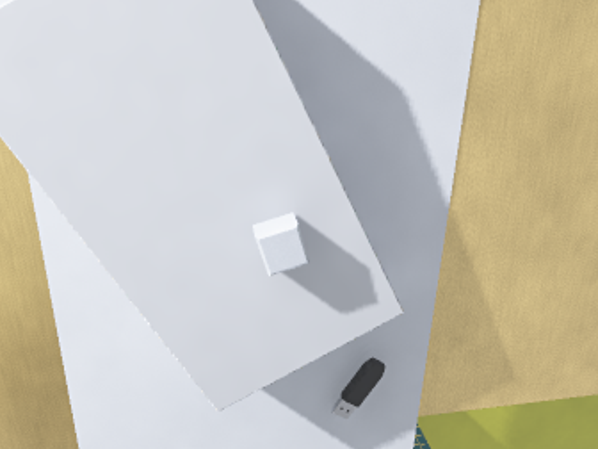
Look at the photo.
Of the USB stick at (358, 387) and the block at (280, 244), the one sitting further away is the USB stick.
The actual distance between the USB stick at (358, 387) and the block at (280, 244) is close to 6 inches.
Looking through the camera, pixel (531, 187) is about 12 inches away.
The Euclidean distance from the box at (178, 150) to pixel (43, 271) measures 5 inches.
